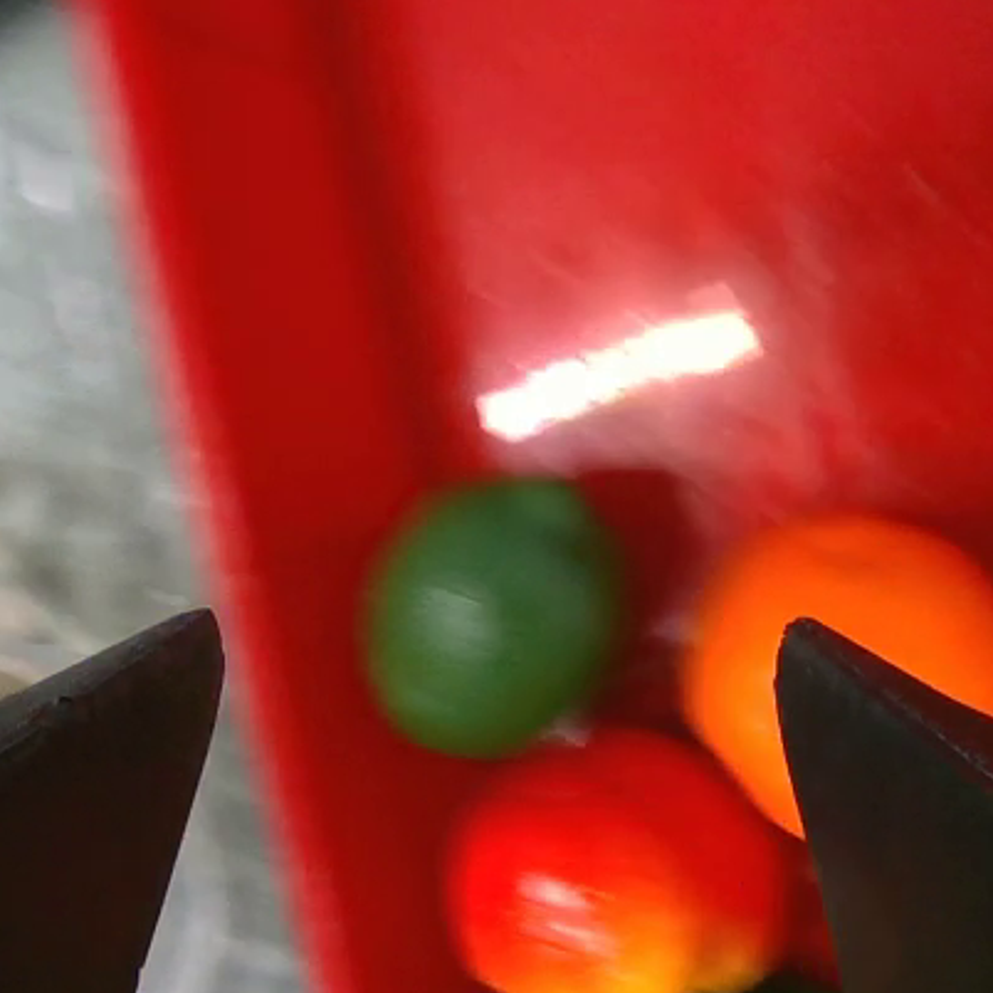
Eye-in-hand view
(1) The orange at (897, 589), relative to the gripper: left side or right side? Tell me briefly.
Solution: Confirmed: right.
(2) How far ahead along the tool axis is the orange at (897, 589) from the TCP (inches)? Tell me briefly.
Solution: That'd be 1.4in.
